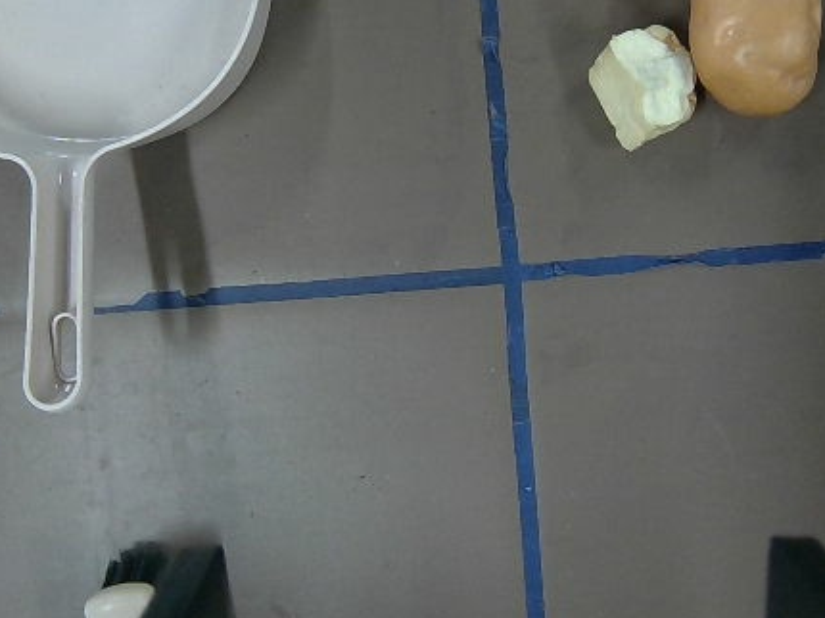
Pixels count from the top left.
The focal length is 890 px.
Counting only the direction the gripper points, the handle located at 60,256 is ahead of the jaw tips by 11.8 inches.
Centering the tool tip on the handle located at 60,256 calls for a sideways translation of 7.9 inches to the left.
